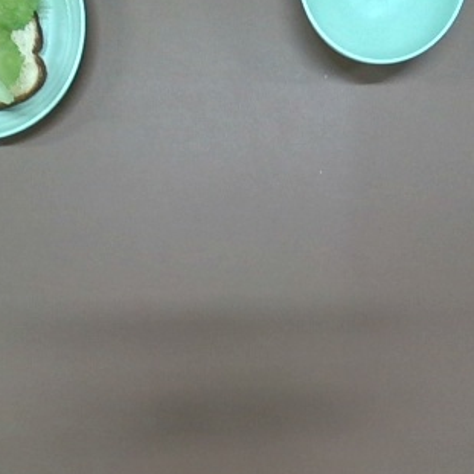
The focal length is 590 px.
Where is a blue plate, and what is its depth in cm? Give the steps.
Pixel: (381, 8)
Opposite edges: (305, 9), (459, 9)
Size in the image = 459 − 305 = 154 px
True size ≈ 12.2 cm
Depth = focal length × true size / size in the image = 590 × 12.2 / 154 = 46.7 cm
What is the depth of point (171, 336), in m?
0.568
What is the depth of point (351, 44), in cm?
49.3
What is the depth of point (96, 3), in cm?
50.2
